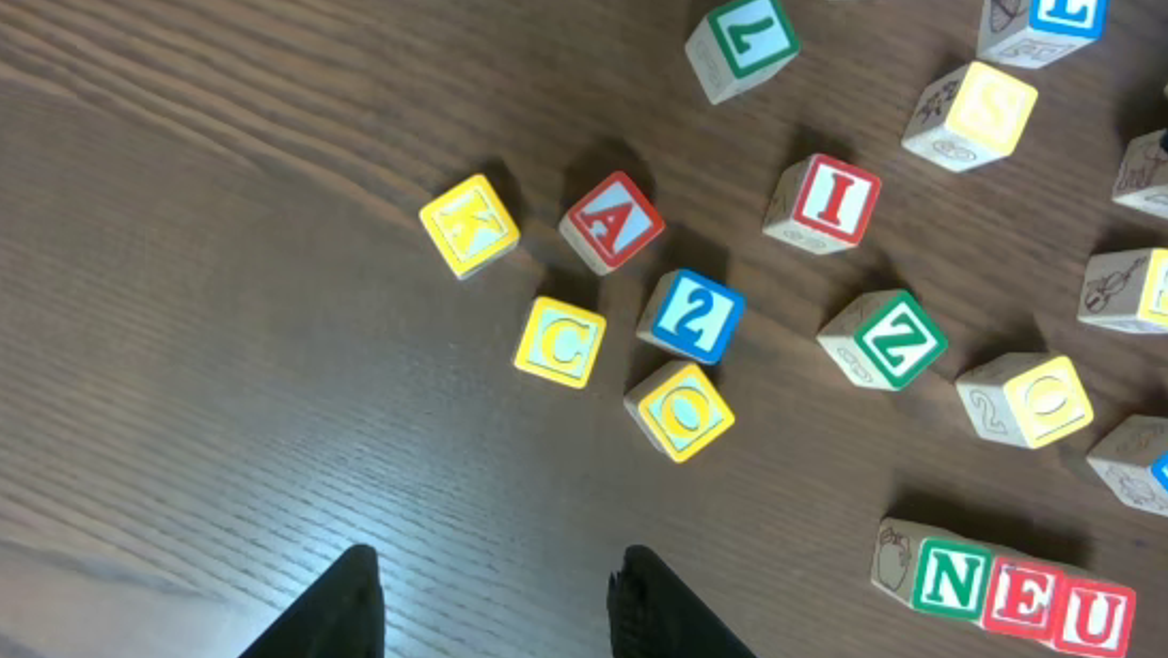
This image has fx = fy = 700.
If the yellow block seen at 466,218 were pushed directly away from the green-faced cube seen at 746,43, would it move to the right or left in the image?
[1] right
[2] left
[2]
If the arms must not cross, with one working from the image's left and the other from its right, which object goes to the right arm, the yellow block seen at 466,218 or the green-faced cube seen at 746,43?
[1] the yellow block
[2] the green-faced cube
[2]
